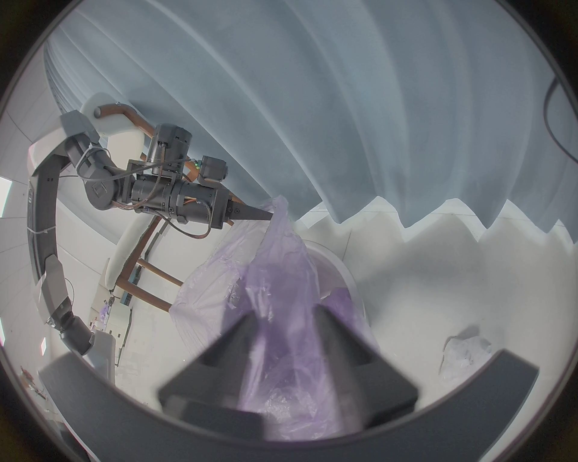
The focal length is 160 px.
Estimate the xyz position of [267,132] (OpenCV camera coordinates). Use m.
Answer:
(-0.050, -0.247, 0.347)

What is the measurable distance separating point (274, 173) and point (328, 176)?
166mm

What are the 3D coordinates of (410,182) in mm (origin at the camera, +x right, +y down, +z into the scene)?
(213, -85, 220)

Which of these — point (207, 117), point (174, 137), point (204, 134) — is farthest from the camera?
point (204, 134)

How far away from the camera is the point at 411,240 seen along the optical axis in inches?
13.26

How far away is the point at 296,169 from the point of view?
1.421 feet

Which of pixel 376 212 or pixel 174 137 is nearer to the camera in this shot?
pixel 174 137

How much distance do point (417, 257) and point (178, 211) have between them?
1.598 ft

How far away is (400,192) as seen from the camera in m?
0.268

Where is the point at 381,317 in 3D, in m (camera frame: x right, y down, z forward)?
(0.212, 0.195, 0.291)

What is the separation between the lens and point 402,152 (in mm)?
187

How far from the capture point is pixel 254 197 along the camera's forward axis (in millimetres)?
614

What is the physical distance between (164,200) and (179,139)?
83mm

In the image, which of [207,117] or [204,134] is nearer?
[207,117]

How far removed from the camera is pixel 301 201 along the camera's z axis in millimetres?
518

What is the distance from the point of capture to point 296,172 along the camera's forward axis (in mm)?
442

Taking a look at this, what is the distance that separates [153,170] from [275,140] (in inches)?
11.73

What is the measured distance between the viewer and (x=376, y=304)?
31.4 cm

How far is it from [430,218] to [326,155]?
1.086 ft

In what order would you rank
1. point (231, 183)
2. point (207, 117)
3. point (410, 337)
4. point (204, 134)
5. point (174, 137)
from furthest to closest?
point (231, 183) → point (204, 134) → point (207, 117) → point (410, 337) → point (174, 137)

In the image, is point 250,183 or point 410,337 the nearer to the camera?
point 410,337

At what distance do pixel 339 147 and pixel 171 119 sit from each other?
0.499 m

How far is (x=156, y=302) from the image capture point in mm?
325
